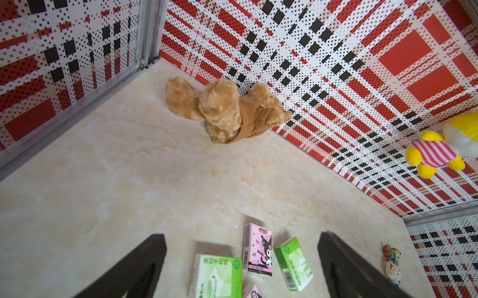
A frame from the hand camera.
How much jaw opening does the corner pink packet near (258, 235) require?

55 millimeters

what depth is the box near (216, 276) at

247 millimeters

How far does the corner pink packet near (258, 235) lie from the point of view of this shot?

314 millimeters

